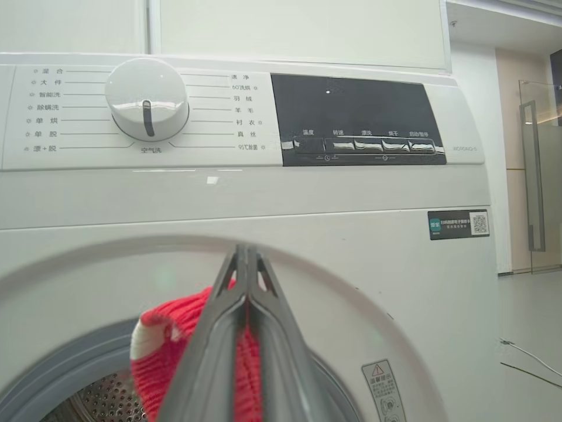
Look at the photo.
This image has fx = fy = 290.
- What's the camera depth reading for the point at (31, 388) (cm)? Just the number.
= 15.7
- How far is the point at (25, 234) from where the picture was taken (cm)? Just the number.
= 16.1
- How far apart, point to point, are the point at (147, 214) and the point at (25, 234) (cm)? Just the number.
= 7.6
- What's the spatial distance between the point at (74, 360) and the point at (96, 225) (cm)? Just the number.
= 9.1
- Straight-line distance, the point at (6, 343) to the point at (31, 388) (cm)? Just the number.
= 3.4
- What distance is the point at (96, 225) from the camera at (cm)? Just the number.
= 17.3
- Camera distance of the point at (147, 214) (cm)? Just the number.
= 18.4
